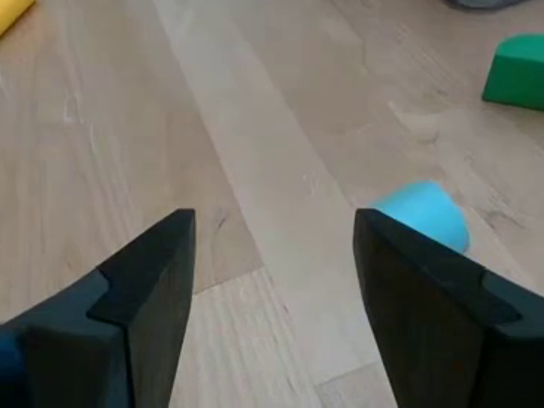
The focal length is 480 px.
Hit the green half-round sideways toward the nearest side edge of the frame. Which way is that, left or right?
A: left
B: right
B
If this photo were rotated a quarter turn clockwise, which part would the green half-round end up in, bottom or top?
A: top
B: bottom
B
